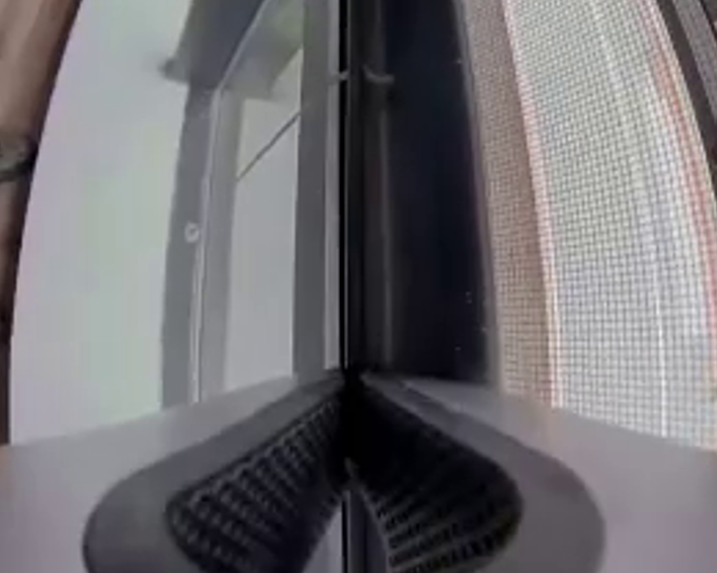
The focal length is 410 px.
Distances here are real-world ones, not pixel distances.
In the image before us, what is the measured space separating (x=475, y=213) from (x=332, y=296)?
4.8 cm

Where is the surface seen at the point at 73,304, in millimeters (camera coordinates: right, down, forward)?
(-600, 66, 799)

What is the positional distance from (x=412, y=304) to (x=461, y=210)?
30mm

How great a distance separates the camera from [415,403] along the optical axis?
94 millimetres

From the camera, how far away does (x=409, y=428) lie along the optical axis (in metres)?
0.093

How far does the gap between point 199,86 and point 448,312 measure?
0.977 m

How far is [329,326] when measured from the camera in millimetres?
127

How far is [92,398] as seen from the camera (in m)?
0.823

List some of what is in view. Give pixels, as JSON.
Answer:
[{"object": "fine grey woven mesh", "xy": [646, 144]}]

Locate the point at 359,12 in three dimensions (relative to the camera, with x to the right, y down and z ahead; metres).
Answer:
(0.001, -0.091, 0.119)

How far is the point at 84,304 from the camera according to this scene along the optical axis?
81.0 cm

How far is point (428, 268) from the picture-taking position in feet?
0.386

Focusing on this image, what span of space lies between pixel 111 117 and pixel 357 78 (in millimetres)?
931

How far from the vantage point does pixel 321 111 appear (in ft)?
0.409

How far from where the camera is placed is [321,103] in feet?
0.408

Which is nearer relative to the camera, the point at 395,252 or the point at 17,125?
the point at 395,252

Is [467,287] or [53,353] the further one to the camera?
[53,353]
